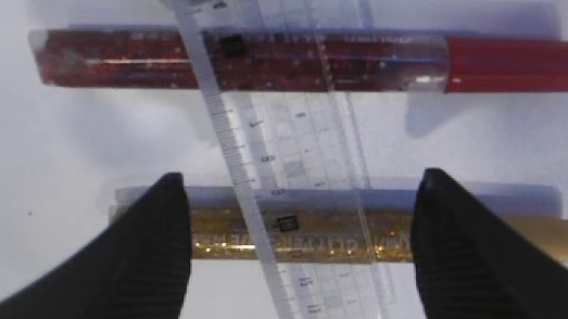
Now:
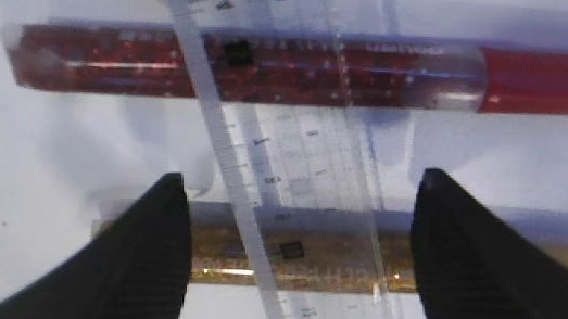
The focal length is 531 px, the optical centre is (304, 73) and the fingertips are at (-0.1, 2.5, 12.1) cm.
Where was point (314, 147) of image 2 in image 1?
[303, 127]
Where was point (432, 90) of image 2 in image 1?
[403, 74]
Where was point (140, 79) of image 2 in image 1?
[149, 73]
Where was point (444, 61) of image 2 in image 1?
[412, 48]
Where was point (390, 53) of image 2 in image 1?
[365, 43]
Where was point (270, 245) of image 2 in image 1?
[269, 220]
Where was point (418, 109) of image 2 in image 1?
[391, 90]
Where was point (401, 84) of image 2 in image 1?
[375, 69]
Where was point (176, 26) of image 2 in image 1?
[179, 25]
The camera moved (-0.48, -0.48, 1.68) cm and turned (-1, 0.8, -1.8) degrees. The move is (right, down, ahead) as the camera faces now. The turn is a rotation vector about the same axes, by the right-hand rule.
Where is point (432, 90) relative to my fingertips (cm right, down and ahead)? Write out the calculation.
Same point in image 1: (403, 74)
Lens distortion: small
Without the rotation = (403, 74) rotated by (1, -0.8, 1.8) degrees = (395, 68)
Disparity in x = 395 - 432 = -37 px
Pixels from centre = 395 - 304 = 91 px
Depth = (focal length * move right - pixels from centre * move ahead) / disparity = (531 * (-0.48) - 91 * 1.68) / (-37) = (-254.88 - 152.88) / (-37) = -407.76 / (-37) = 11.0 cm
Right of the camera = (x - centre x) * depth / focal length = (432 - 304) * 11.0 / 531 = 2.7 cm
Down from the camera = (y - centre y) * depth / focal length = (90 - 73) * 11.0 / 531 = 0.4 cm
From the fingertips = (right, down, depth) - fingertips = (2.7, 0.4, 11.0) - (-0.1, 2.5, 12.1) = (2.8, -2.1, -1.1) cm
Between the fingers? no
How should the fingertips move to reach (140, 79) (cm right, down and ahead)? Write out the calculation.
Same point in image 1: (149, 73)
Lens distortion: small
Without the rotation = (149, 73) rotated by (1, -0.8, 1.8) degrees = (141, 59)
Disparity in y = 59 - 79 = -20 px
Pixels from centre = 59 - 73 = -14 px
Depth = (focal length * move down - pixels from centre * move ahead) / disparity = (531 * (-0.48) - (-14) * 1.68) / (-20) = (-254.88 - (-23.52)) / (-20) = -231.36 / (-20) = 11.6 cm
Right of the camera = (x - centre x) * depth / focal length = (140 - 304) * 11.6 / 531 = -3.6 cm
Down from the camera = (y - centre y) * depth / focal length = (79 - 73) * 11.6 / 531 = 0.1 cm
From the fingertips = (right, down, depth) - fingertips = (-3.6, 0.1, 11.6) - (-0.1, 2.5, 12.1) = (-3.5, -2.4, -0.5) cm
Between the fingers? no
